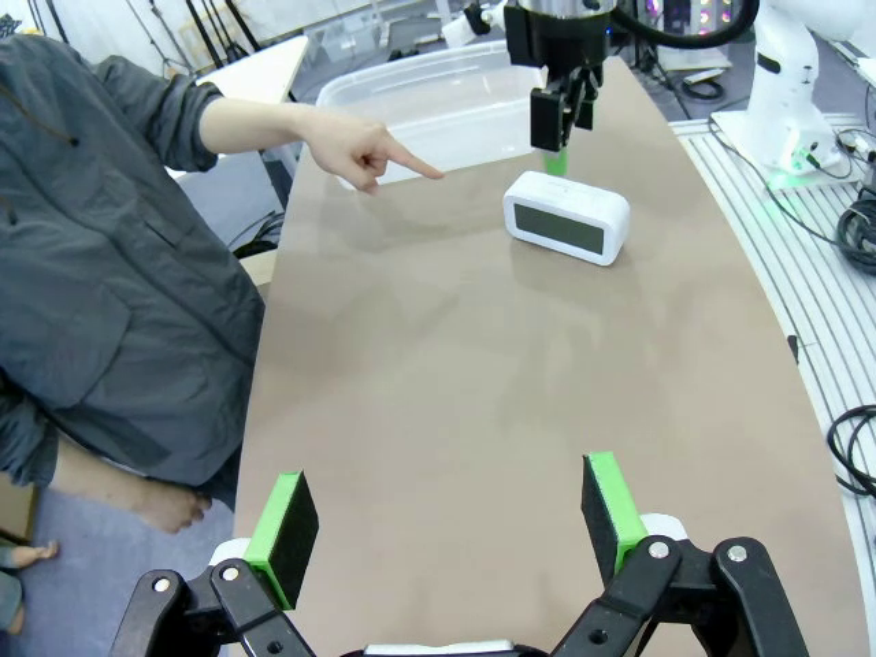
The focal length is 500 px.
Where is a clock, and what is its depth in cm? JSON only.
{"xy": [579, 219], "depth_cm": 50.1}
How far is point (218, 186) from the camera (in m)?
2.573
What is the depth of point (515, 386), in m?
0.485
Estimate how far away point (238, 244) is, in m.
2.228
